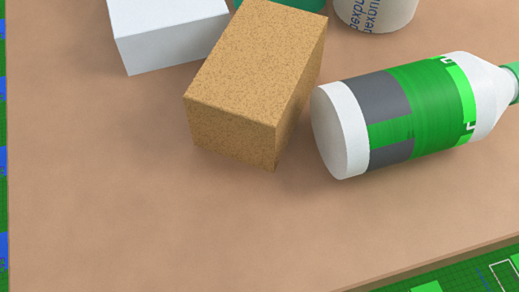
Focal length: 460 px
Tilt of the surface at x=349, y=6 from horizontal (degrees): 90 deg
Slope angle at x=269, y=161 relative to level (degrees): 90 deg
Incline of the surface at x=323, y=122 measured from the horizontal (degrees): 90 deg
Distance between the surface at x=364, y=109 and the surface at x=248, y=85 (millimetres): 76 millimeters
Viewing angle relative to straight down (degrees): 32 deg
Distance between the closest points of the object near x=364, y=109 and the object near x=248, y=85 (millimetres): 7 millimeters
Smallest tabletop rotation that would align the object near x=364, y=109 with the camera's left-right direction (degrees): 17 deg
